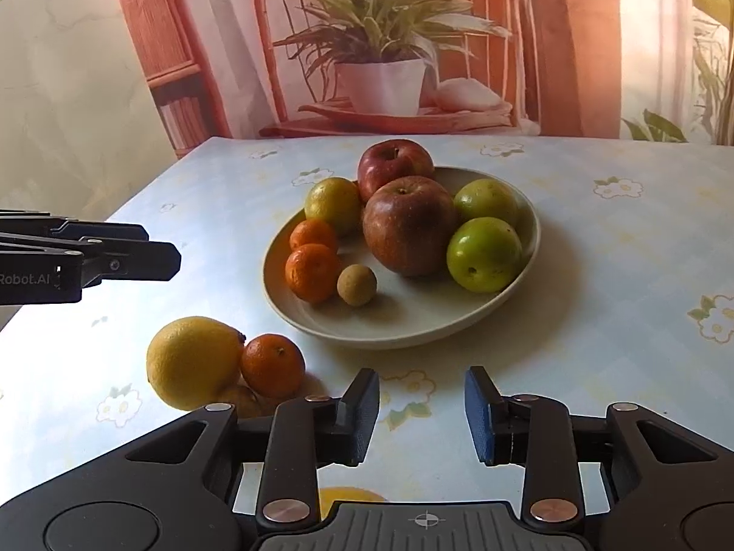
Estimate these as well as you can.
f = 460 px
> Would a 0.055 metres gap between the fingers be wide enough for the small brown kiwi-like fruit at (356, 283)?
Yes
> Measured from the camera's view, what's the offset of the shallow beige plate at (419, 311) from the small brown kiwi-like fruit at (356, 283) in left/right, up/down and forward/back? In metres, please. Round it.
Right: 0.04 metres, down: 0.02 metres, forward: 0.00 metres
